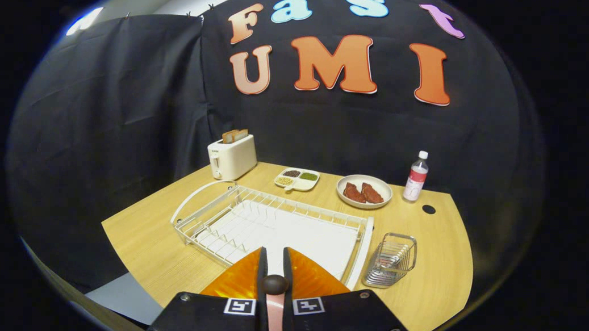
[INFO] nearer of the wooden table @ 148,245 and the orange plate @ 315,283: orange plate
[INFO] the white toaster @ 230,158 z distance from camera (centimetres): 65.2
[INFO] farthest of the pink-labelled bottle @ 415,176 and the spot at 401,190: spot at 401,190
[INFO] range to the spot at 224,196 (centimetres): 47.2
